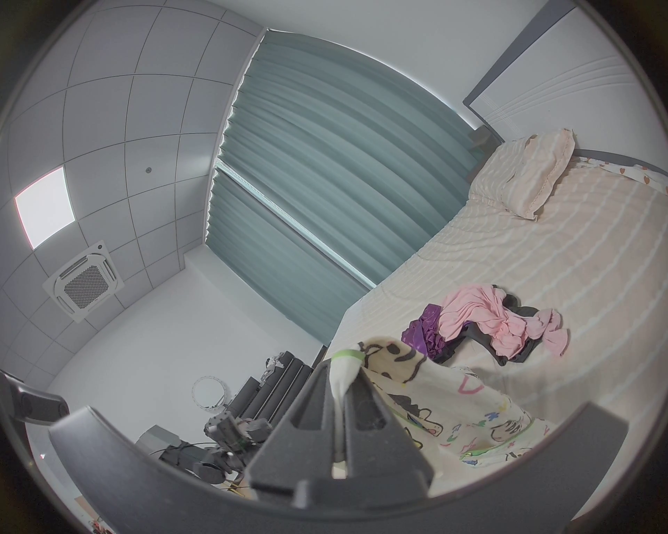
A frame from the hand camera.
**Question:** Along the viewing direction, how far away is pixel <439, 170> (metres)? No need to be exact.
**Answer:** About 1.23 metres

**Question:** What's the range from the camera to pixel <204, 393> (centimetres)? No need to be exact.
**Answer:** About 183 centimetres

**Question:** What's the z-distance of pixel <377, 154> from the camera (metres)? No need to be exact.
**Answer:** About 1.34 metres

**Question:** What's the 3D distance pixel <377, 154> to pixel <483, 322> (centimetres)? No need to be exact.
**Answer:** About 147 centimetres

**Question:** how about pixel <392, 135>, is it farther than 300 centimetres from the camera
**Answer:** No

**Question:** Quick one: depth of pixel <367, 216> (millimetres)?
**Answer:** About 1653 millimetres

